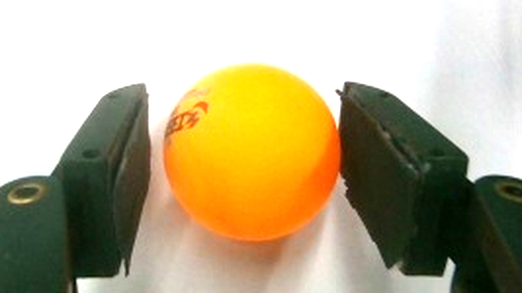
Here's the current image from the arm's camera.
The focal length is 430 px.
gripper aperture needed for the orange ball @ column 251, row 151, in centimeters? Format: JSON {"answer_cm": 3}
